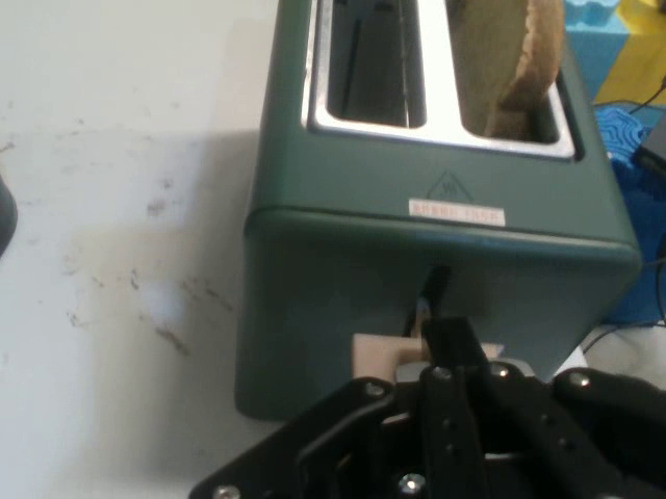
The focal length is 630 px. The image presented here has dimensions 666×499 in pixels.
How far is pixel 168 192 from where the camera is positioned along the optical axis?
390 mm

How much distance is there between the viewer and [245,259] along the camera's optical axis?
20.3cm

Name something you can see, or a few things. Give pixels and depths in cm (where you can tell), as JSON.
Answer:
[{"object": "bread", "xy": [526, 62], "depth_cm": 22.5}, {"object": "toaster", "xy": [343, 301], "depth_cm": 21.2}, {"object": "lever", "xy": [380, 353]}]

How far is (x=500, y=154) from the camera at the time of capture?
0.211 meters

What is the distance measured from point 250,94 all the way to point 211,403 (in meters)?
0.243

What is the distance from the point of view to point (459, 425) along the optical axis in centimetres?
11.6

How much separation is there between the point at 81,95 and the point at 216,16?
140 millimetres

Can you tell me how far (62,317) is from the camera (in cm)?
32.7

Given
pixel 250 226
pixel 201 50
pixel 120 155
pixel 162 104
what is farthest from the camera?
pixel 201 50

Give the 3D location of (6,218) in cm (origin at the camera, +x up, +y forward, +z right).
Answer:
(1.6, 34.6, -17.8)

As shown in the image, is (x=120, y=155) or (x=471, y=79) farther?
(x=120, y=155)

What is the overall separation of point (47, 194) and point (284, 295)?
23.1 centimetres

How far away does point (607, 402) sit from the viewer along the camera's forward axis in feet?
0.436

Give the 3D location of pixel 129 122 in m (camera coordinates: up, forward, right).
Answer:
(0.085, 0.425, -0.137)

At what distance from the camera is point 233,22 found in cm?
51.3

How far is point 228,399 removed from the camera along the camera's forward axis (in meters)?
0.310

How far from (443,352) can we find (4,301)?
0.262 meters

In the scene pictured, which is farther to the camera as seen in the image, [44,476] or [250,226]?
[44,476]
